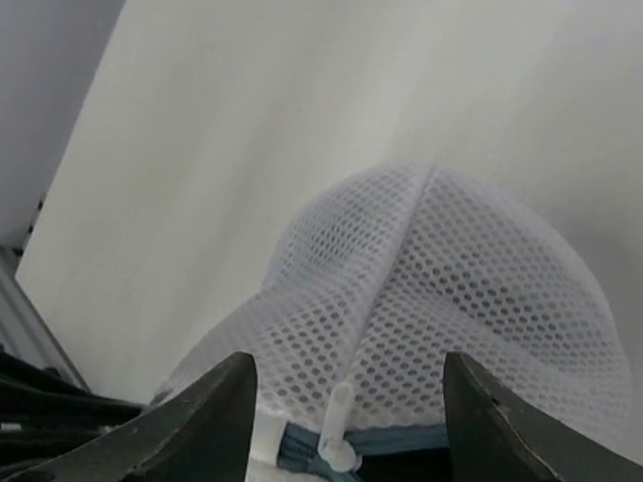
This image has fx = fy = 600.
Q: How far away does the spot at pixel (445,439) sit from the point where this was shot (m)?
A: ~0.174 m
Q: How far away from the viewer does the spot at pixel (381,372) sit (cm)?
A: ~17.8 cm
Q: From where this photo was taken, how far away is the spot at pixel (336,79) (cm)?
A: ~40.2 cm
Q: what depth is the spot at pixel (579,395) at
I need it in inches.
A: ~7.5 in
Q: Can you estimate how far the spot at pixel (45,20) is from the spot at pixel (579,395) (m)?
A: ~0.626 m
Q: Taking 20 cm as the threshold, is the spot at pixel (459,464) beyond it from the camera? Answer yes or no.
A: no
